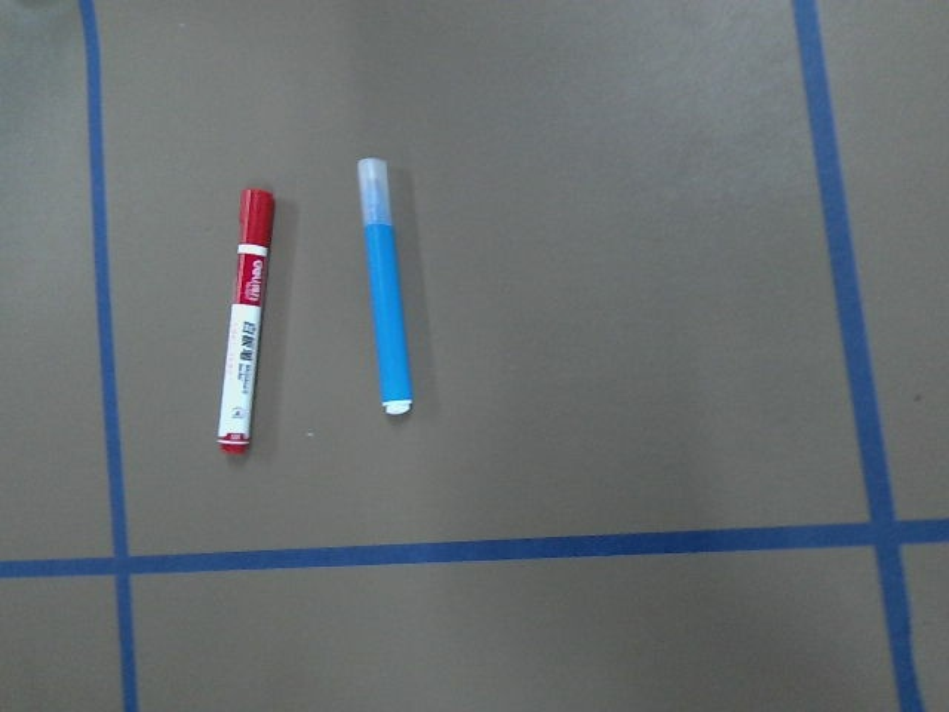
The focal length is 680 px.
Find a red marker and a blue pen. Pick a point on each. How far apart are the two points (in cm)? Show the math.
Red marker: pixel (255, 200), depth: about 37.4 cm
Blue pen: pixel (374, 177), depth: about 35.9 cm
Difference across the image: about 6.8 cm
Depth difference = 37.4 - 35.9 = 1.5 cm
Total distance = sqrt(difference across the image^2 + depth difference^2) = sqrt(6.8^2 + 1.5^2) = 7.0 cm
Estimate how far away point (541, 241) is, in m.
0.343
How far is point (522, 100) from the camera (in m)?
0.351
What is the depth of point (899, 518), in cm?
29.3
